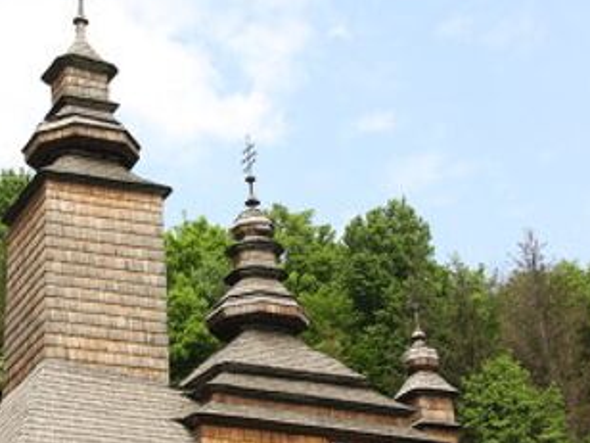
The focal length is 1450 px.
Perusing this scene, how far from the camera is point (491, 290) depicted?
5865 centimetres

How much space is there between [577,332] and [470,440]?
6941 mm

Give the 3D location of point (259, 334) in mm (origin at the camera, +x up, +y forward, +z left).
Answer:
(-2757, 35342, 865)

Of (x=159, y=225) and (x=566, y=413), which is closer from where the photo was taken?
(x=159, y=225)

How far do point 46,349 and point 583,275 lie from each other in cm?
3382

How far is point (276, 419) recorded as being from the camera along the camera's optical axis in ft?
103

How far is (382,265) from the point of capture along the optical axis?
56.1 m

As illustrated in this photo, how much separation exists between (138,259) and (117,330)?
6.40ft

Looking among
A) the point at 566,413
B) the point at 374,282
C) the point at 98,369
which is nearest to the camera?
the point at 98,369

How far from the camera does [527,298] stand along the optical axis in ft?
161

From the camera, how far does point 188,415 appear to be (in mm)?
30988

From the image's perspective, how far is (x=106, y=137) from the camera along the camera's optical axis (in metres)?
35.3

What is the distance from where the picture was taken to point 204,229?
191 feet

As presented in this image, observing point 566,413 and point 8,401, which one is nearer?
point 8,401

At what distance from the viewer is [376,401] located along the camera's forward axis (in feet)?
109

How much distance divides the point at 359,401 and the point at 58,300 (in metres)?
7.16

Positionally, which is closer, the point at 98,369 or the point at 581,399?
the point at 98,369

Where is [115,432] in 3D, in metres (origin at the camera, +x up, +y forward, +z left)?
(-4.31, 29.43, 3.66)

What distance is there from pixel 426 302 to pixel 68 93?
19115mm

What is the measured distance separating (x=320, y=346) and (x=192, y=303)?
15.6ft

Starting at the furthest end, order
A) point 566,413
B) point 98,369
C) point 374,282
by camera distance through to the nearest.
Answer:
1. point 374,282
2. point 566,413
3. point 98,369

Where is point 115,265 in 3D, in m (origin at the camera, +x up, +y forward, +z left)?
(-1.02, 33.30, 4.14)

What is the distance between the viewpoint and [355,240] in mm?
57725
